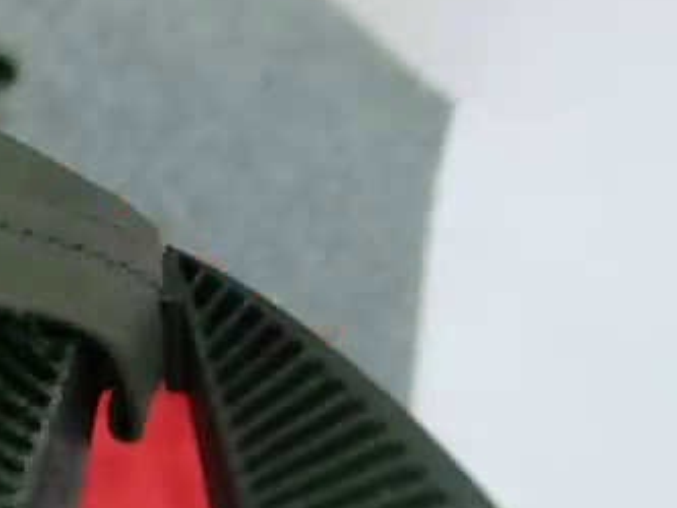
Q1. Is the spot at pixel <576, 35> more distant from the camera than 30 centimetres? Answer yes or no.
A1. yes

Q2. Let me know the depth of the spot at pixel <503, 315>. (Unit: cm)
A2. I'd estimate 63.0 centimetres.

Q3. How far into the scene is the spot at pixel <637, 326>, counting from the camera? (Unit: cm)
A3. It's roughly 57.6 centimetres from the lens.

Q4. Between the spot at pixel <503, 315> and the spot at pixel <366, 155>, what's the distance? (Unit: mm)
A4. The distance is about 137 millimetres.

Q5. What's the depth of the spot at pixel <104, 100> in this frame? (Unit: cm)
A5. Estimated at 46.2 centimetres.

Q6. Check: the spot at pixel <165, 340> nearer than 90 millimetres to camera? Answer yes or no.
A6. no

